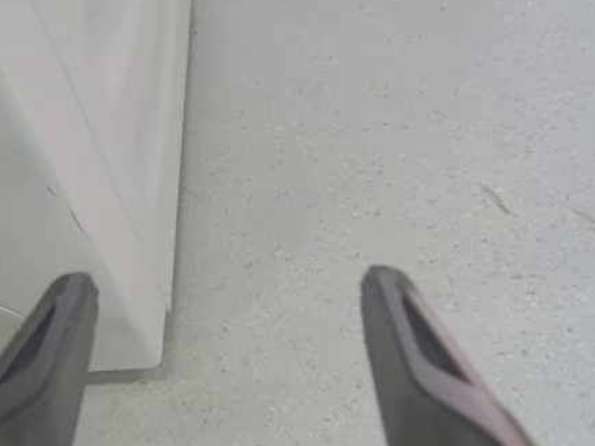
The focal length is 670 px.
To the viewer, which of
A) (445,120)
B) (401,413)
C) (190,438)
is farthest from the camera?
(445,120)

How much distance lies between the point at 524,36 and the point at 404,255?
266mm

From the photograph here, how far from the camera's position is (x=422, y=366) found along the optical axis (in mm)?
86

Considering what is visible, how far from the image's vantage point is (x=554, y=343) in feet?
1.453

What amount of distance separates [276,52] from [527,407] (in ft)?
1.232

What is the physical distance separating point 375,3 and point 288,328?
0.364 m

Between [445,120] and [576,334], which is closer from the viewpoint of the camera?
[576,334]

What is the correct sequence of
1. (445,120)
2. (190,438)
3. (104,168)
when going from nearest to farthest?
(104,168) → (190,438) → (445,120)

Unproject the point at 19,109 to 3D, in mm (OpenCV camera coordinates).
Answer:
(-100, -41, 232)

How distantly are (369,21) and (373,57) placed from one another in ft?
0.178

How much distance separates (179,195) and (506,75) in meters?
0.300

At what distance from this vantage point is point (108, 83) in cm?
34.0

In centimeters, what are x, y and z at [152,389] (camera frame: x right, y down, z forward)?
(-9.4, 10.7, 43.1)

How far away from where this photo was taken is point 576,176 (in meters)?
0.522

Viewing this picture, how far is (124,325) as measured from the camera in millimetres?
365

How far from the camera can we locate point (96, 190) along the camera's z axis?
309 mm

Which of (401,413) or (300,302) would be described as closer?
(401,413)

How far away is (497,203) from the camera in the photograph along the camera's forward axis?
0.511 m

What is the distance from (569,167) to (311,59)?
24.0 centimetres

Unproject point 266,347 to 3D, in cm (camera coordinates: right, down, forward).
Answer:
(-2.1, 8.2, 44.8)

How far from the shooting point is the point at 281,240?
1.643 ft

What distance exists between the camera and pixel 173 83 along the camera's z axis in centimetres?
52.3

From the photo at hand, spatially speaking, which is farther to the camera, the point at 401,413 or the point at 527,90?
the point at 527,90
